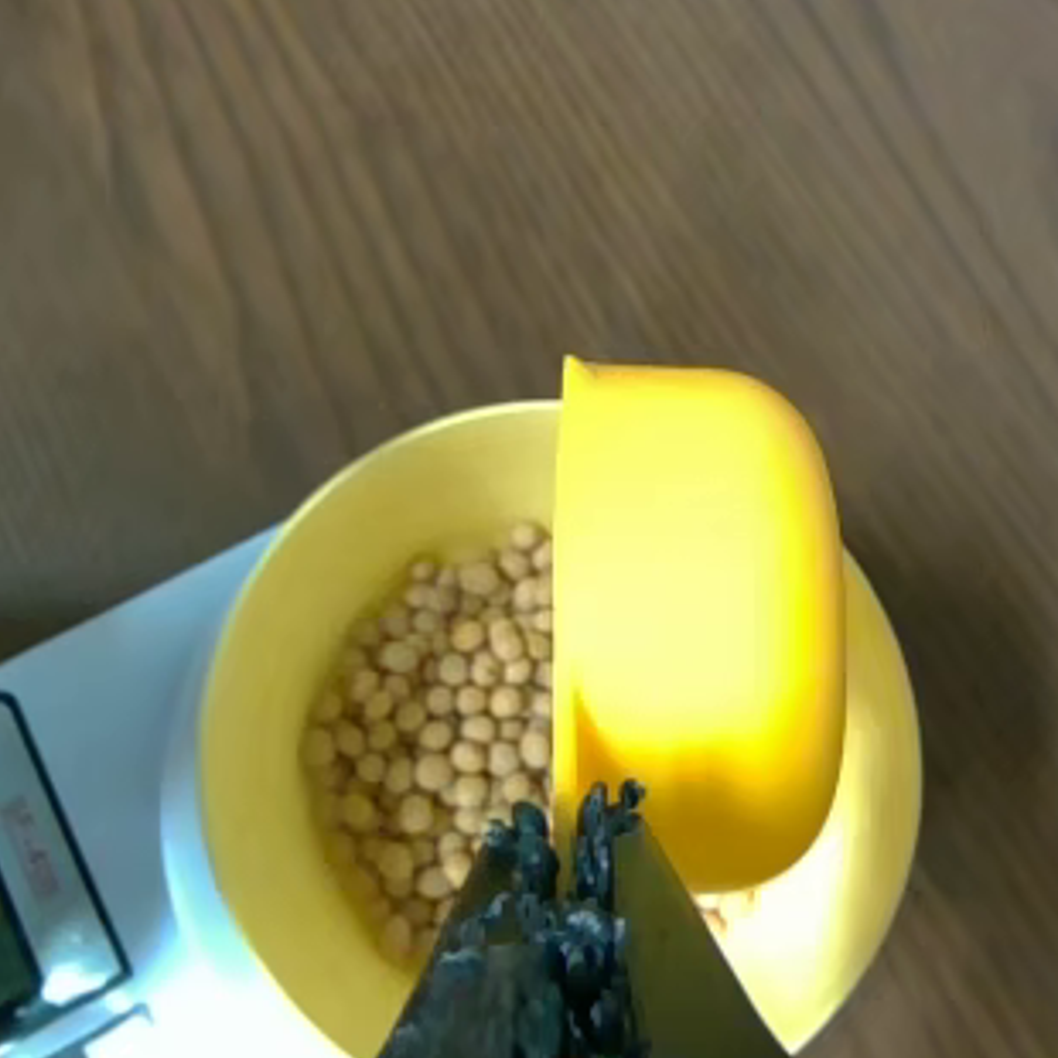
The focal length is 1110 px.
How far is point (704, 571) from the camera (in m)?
0.11
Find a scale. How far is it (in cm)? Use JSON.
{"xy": [52, 1001], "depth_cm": 22.7}
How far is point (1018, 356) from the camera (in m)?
0.30
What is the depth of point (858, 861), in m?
0.18
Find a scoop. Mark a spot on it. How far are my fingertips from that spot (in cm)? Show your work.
Where the fingertips would meet: pixel (529, 923), depth ≈ 9.5 cm
Scoop: pixel (697, 578), depth ≈ 11.4 cm
Forward = object depth - fingertip depth = 11.4 - 9.5 = 1.9 cm
Right of the fingertips ≈ 1.7 cm
Down from the fingertips ≈ -2.8 cm
Distance = √(forward² + right² + down²) = √(1.9² + 1.7² + (-2.8)²) = 3.8 cm
